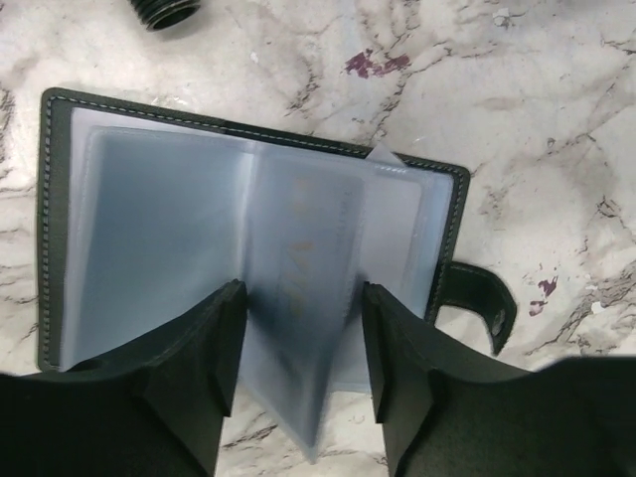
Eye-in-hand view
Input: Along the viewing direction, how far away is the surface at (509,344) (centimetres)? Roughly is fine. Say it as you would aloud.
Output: nineteen centimetres
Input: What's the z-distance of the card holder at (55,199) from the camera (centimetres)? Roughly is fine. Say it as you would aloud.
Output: fourteen centimetres
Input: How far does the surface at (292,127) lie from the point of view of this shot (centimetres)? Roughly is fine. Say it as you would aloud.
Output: fifteen centimetres
